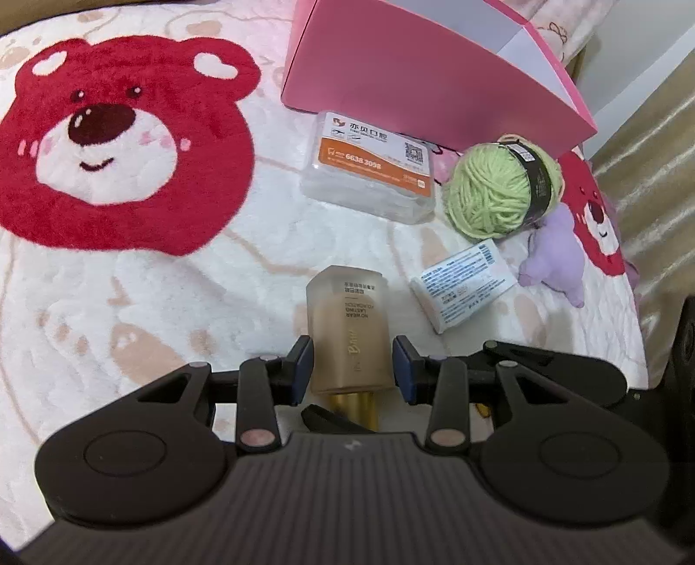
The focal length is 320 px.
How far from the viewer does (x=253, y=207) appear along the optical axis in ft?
0.616

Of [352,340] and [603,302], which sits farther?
[603,302]

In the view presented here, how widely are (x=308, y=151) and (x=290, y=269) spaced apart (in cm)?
8.4

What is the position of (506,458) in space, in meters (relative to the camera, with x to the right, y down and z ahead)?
(0.031, 0.038, 0.051)

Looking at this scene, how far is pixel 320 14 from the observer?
0.145m

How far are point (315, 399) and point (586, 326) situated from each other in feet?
0.981

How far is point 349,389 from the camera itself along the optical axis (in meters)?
0.137

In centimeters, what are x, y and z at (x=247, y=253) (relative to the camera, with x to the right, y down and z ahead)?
(-5.7, -0.9, 17.7)

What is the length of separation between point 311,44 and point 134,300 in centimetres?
18.0

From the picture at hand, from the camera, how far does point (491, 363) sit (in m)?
0.156

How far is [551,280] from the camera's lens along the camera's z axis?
0.254 metres

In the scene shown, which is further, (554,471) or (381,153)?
(381,153)

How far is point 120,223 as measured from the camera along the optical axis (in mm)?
148

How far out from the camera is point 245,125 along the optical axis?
205 millimetres

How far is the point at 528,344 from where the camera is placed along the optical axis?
0.765ft

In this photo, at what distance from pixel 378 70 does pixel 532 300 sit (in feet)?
0.733

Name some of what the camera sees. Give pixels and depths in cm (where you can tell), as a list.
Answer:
- bear blanket (130, 277): 13.9 cm
- open box (434, 74): 19.3 cm
- small carton (464, 286): 20.4 cm
- green yarn ball (495, 191): 19.4 cm
- foundation bottle (348, 330): 14.4 cm
- clear case (369, 169)
